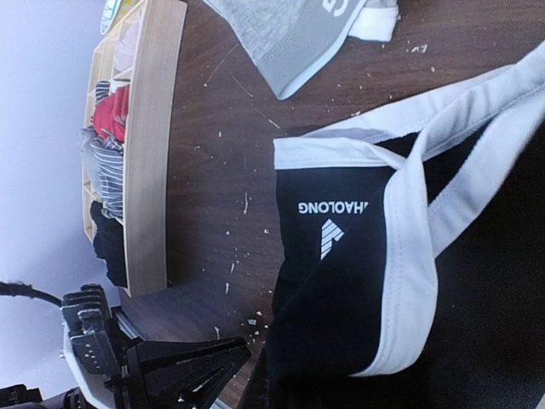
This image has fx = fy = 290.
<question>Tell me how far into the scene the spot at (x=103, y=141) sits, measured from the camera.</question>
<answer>I'd say 27.9 centimetres.</answer>
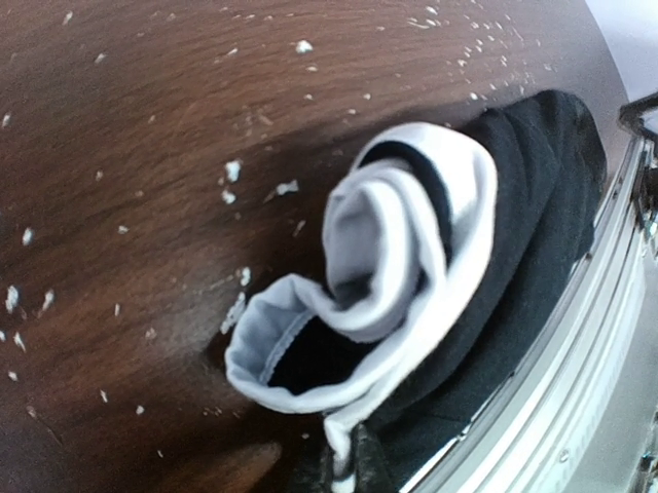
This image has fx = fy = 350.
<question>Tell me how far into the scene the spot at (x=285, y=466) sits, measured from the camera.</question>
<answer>I'd say 8.8 centimetres.</answer>
